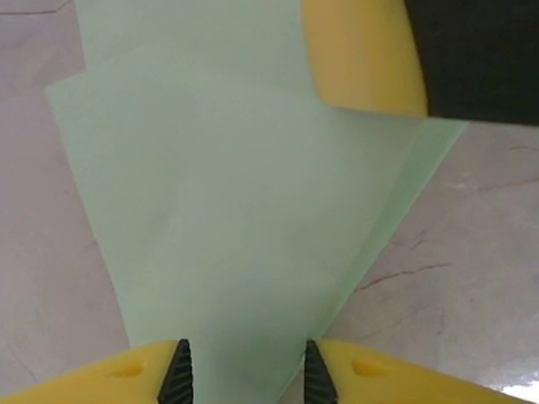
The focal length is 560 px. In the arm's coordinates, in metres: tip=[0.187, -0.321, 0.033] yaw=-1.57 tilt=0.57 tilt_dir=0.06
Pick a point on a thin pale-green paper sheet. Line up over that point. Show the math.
Thin pale-green paper sheet: pixel (242, 199)
Spot straight below the gripper: (249, 347)
Offset right in the image ≈ -0.001 m
Offset up in the image ≈ 0.029 m
Image right, in the arm's axes = (cos(yaw), sin(yaw)) = (cos(-1.57), sin(-1.57)) = (0.001, -1.000)
Image up, in the arm's axes = (-sin(yaw), cos(yaw)) = (1.000, 0.001)
Move = offset right × image right + offset up × image up = -0.001 × (0.001, -1.000) + 0.029 × (1.000, 0.001) = (0.029, 0.001) m
Target = tip + move = (0.187, -0.321) + (0.029, 0.001) = (0.216, -0.320) m
Distance to move = √(0.029² + 0.001²) = 0.029 m
Lined up already (within 0.02 m)? 0.029 ≥ 0.02, so no
